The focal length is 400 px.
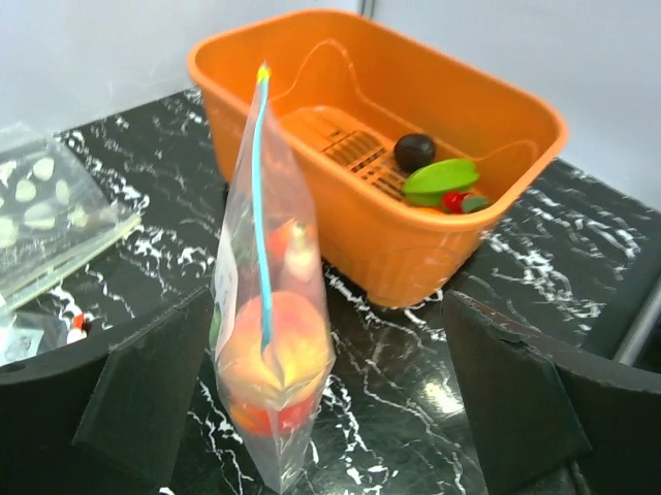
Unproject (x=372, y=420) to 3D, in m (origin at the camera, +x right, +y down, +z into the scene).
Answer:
(0.038, 0.158, 0.375)

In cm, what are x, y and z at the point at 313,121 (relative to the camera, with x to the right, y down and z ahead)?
(-2.9, -20.5, 63.2)

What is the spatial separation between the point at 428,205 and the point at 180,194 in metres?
0.325

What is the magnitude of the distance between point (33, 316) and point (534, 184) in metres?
0.677

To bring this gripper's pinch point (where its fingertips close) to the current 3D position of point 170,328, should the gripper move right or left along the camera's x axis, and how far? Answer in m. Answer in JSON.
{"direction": "left", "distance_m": 0.042}

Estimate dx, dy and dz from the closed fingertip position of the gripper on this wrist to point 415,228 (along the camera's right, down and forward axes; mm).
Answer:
(69, -38, 175)

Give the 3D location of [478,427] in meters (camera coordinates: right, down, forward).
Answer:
(0.034, 0.041, 0.092)

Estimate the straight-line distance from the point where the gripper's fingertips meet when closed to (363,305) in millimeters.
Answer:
309

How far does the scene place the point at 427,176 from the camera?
1.651 ft

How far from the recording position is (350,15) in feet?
1.805

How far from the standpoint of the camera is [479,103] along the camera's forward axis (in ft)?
1.630

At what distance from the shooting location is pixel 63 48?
53.3 cm

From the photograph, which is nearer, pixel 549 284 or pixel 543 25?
pixel 549 284

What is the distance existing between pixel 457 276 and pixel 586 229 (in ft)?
0.767

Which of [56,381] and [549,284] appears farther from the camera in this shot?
[549,284]

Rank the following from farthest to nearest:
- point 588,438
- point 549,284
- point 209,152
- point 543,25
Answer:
point 543,25 → point 209,152 → point 549,284 → point 588,438

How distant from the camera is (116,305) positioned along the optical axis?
422 mm

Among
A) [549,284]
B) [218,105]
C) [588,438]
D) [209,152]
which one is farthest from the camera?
[209,152]

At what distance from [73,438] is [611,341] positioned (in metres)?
0.542

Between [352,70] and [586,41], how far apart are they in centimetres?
37.3

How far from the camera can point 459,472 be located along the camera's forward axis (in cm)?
10.4

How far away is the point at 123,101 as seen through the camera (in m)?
0.635

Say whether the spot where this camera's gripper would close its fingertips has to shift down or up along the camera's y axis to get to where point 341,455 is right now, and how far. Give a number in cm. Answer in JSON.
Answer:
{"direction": "down", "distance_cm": 16.1}

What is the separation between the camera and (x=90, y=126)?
1.990ft

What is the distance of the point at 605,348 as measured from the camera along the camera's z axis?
452 millimetres

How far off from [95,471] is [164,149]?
59.0 cm

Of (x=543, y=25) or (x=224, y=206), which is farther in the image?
(x=543, y=25)
